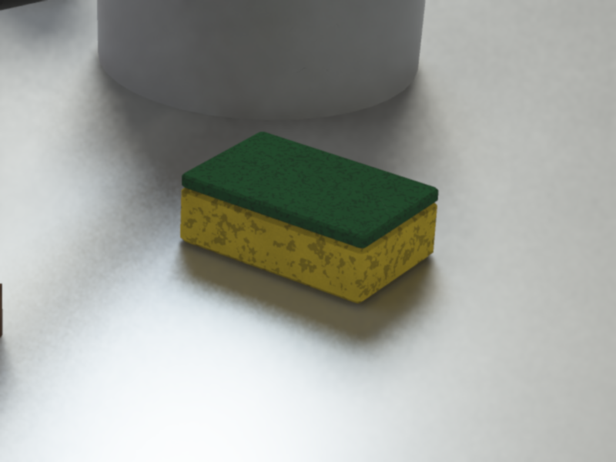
<question>Which one is less deep in the scene, the sponge near (309,215) or the point at (234,35)?</question>
<answer>Comparing how far the sponge near (309,215) and the point at (234,35) are from the camera, the nearer is the sponge near (309,215).</answer>
<question>Which one is less deep in the scene, the point at (405,441) or the point at (165,104)?</question>
<answer>Comparing how far the point at (405,441) and the point at (165,104) are from the camera, the nearer is the point at (405,441).</answer>
<question>Which one is less deep in the scene, the point at (295,160) or the point at (537,86)?</question>
<answer>Comparing how far the point at (295,160) and the point at (537,86) are from the camera, the nearer is the point at (295,160).</answer>
